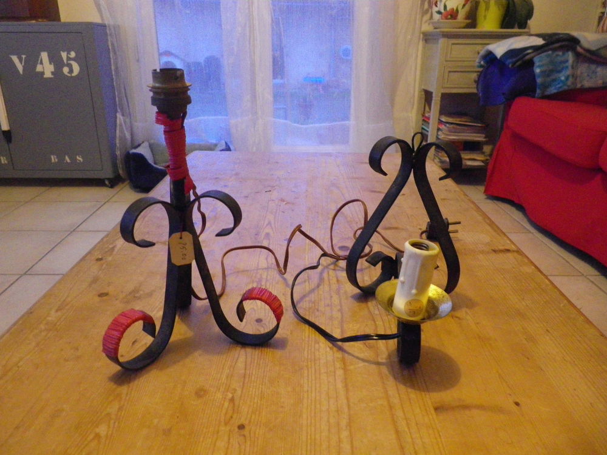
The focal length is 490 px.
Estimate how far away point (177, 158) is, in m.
0.40
